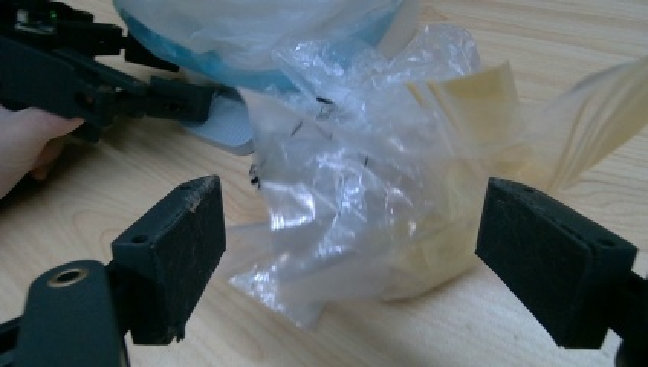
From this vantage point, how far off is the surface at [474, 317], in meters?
0.148
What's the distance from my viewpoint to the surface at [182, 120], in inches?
8.5
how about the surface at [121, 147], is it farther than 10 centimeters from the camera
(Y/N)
Y.
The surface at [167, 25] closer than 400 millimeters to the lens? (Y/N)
Y.
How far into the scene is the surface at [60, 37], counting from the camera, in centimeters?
20.1
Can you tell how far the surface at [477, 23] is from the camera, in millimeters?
274
